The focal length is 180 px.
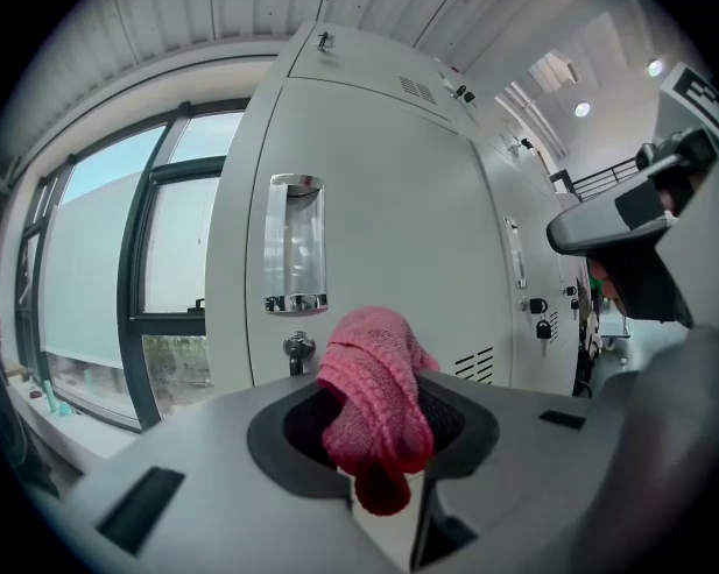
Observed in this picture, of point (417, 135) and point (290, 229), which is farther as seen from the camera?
point (417, 135)

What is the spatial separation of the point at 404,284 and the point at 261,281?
0.362 feet

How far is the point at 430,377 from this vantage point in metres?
0.084

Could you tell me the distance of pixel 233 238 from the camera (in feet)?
0.354

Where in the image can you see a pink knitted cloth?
(375, 408)

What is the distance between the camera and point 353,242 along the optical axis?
135 millimetres

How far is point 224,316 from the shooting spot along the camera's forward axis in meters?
0.102

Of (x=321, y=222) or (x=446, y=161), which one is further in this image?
(x=446, y=161)

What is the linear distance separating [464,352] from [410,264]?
0.357ft

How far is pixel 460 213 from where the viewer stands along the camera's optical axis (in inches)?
6.96

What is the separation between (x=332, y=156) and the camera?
13.6cm

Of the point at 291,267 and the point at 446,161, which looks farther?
the point at 446,161

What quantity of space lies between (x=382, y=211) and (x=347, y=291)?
77mm

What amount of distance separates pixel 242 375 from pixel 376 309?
0.338ft

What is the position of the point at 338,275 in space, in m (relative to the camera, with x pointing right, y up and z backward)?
(-0.016, 0.009, -0.129)

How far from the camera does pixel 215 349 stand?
0.097 metres

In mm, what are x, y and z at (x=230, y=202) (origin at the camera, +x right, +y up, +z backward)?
(-98, 64, -108)

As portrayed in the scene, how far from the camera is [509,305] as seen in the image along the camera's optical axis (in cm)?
19.2
